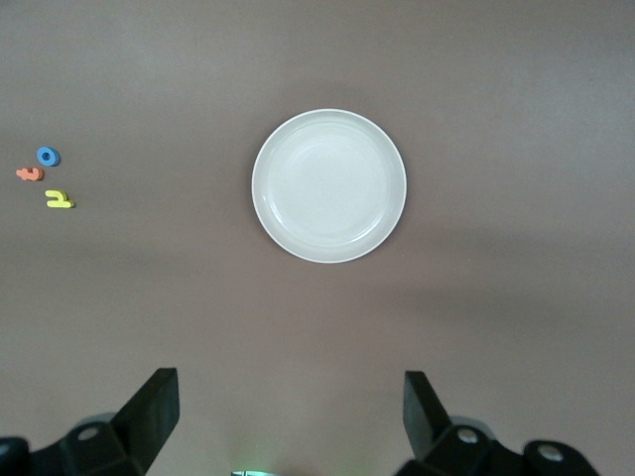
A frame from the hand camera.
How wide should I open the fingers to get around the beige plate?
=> About 7.9 inches.
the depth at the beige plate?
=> About 20.1 inches.
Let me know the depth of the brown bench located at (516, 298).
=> About 21.5 inches.
